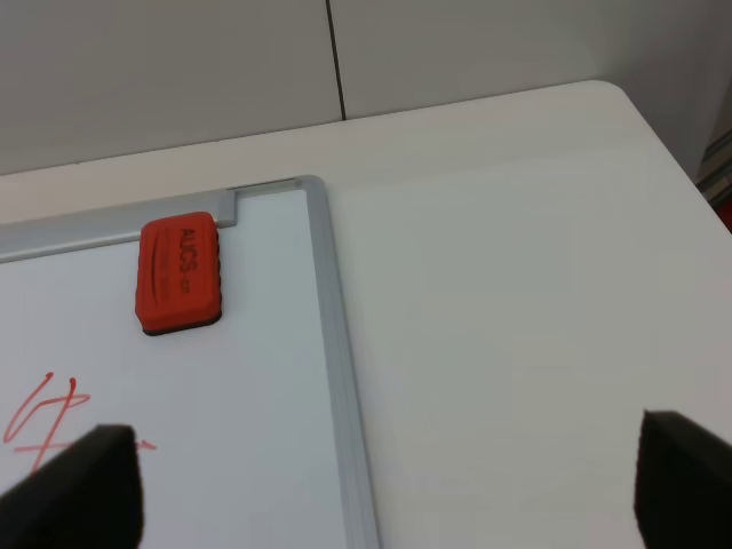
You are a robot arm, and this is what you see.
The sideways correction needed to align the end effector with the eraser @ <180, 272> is 12.9 cm left.
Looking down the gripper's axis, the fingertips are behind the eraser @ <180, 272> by 37.5 cm.
